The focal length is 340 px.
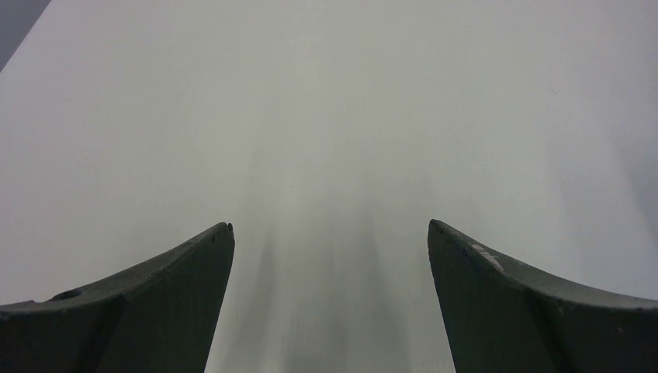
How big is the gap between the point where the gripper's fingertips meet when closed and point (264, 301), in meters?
0.07

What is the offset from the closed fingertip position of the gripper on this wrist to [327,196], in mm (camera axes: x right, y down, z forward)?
(-2, -12, 74)

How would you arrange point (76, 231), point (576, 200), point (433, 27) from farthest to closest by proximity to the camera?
point (433, 27), point (576, 200), point (76, 231)

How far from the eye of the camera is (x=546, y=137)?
25.1 centimetres

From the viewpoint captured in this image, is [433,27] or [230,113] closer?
[230,113]

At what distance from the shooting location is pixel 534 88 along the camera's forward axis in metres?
0.27

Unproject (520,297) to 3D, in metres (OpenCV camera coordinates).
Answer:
(0.043, 0.026, 0.078)

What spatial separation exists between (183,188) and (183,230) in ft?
0.10

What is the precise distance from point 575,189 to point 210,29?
0.32 m

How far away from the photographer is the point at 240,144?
24.0cm

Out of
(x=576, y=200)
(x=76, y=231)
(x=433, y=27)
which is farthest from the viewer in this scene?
(x=433, y=27)

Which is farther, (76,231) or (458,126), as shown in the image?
(458,126)

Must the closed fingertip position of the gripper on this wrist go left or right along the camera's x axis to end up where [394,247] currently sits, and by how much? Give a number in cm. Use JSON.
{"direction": "right", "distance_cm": 3.9}

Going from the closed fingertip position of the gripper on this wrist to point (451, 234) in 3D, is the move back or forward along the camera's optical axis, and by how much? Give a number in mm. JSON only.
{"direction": "back", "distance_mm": 25}

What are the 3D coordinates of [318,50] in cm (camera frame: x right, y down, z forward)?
(-1.4, -11.9, 28.9)

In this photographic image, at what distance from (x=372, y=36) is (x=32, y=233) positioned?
11.44 inches

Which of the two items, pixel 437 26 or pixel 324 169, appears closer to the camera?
pixel 324 169

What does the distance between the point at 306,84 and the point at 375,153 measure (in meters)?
0.08

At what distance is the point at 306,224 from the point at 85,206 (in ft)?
0.47

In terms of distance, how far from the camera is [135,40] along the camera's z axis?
28.7 centimetres

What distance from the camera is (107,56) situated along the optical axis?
10.90 inches

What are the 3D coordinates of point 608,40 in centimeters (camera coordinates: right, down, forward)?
(25.0, -13.4, 30.2)

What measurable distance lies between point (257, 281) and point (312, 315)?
3.8cm

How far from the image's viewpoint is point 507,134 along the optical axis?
25.1cm

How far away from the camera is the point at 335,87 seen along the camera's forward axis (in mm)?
269

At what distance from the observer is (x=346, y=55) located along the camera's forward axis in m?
0.29

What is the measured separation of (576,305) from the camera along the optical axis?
0.06 metres
